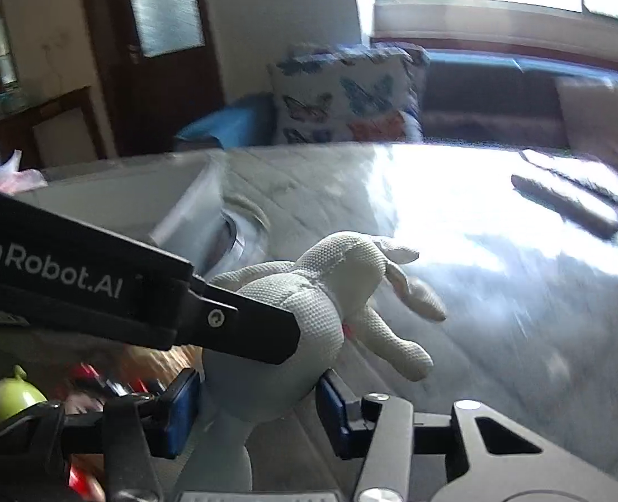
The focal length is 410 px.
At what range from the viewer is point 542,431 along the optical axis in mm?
189

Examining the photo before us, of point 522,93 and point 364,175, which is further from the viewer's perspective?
point 522,93

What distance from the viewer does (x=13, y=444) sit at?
0.062 m

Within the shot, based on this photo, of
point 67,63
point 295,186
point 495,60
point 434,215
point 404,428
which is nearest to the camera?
point 404,428

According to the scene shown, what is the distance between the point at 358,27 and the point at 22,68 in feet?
7.882

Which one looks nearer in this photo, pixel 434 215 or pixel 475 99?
pixel 434 215

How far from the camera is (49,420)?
69 mm

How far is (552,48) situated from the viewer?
168.1 cm

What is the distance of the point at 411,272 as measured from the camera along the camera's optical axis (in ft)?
1.100

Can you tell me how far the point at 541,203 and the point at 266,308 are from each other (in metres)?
0.426

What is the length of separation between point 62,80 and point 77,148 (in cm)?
51.4

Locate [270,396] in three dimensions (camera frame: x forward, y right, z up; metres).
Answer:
(0.120, -0.011, -0.044)

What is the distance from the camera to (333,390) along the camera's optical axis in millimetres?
114

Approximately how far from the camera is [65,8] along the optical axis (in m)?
2.057

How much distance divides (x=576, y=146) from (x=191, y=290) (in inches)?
75.25

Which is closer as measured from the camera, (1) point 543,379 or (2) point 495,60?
(1) point 543,379

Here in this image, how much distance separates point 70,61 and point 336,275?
9.589ft

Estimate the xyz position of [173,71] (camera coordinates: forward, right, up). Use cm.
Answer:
(220.7, -76.7, 107.1)

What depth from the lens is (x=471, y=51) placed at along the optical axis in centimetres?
187.2

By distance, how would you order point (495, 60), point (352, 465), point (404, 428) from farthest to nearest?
point (495, 60)
point (352, 465)
point (404, 428)

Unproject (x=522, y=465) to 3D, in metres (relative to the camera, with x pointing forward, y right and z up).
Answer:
(0.061, 0.040, -0.038)

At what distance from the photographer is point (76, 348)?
283 millimetres

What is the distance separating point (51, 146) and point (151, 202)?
2.638m
